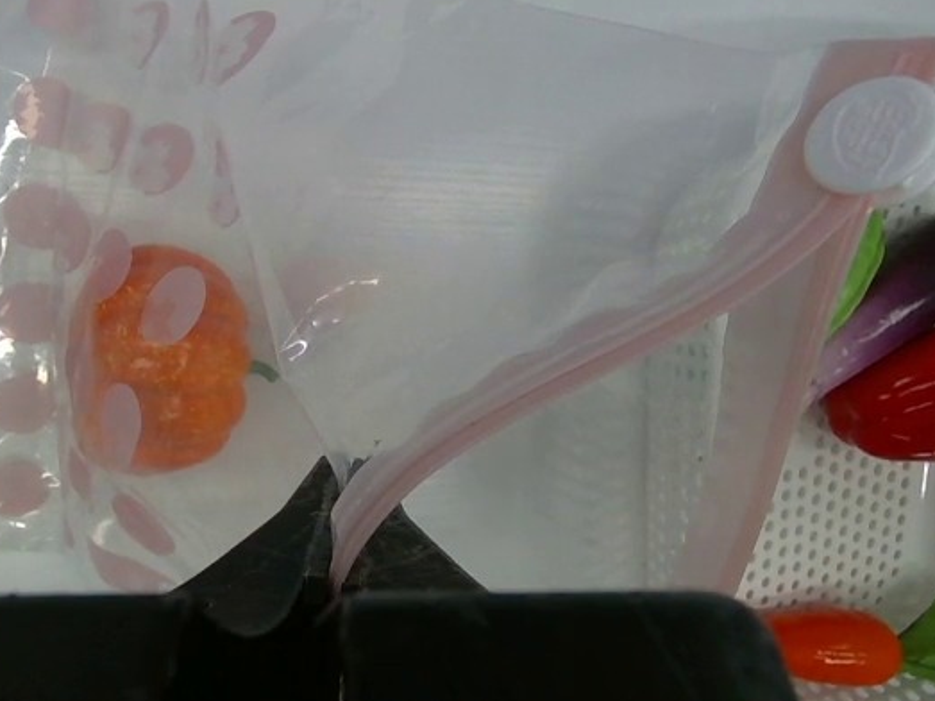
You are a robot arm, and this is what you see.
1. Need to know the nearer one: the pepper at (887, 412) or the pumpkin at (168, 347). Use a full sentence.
Comparing how far the pepper at (887, 412) and the pumpkin at (168, 347) are from the camera, the nearer is the pumpkin.
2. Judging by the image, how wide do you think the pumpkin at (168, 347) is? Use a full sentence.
For the pumpkin at (168, 347), the width is 8 cm.
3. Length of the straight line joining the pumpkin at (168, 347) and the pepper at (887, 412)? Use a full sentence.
The estimated distance from the pepper at (887, 412) to the pumpkin at (168, 347) is 35 cm.
